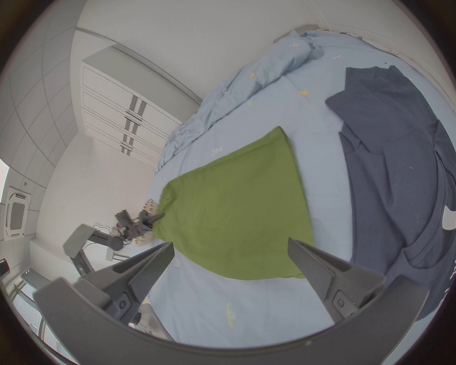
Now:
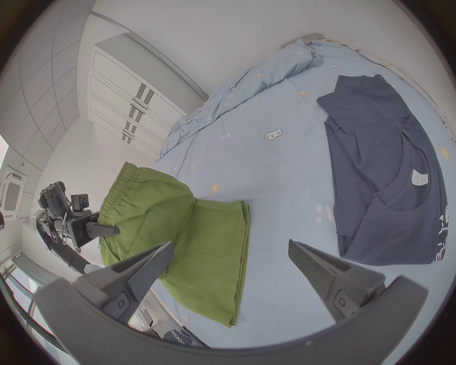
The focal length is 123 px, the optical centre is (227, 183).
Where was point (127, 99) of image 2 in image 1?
[121, 112]
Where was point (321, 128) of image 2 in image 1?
[336, 142]
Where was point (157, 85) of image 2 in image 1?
[149, 96]
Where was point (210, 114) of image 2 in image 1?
[202, 124]
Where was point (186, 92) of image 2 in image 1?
[180, 99]
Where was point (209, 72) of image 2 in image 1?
[202, 77]
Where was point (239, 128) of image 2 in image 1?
[232, 140]
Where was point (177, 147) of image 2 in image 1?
[173, 160]
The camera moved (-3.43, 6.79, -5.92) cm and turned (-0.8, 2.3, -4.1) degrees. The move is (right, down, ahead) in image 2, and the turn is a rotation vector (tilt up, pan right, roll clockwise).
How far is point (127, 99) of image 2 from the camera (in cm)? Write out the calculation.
Same point in image 1: (121, 112)
Lens distortion: too large to triangulate
Depth ≈ 109.9 cm
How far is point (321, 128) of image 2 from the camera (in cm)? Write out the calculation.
Same point in image 1: (336, 142)
Lens distortion: too large to triangulate
Depth ≈ 23.1 cm
